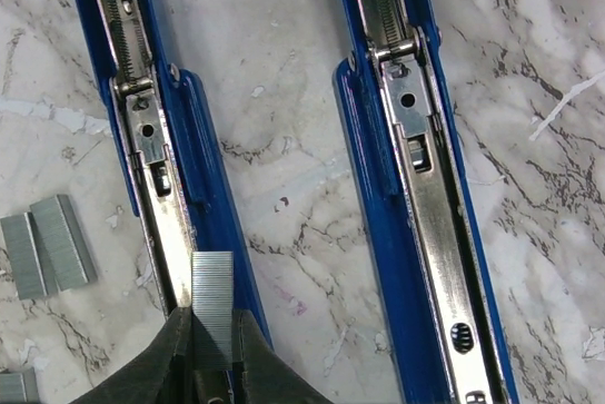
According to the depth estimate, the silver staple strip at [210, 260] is 15 cm from the camera.
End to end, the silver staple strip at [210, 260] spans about 3 cm.
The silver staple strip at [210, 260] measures 1 cm across.
